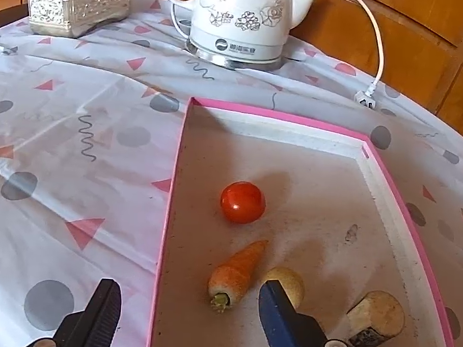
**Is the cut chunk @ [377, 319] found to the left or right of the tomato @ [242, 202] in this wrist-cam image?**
Right.

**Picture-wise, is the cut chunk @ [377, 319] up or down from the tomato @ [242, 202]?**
Down.

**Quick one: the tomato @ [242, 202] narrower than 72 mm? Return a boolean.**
True

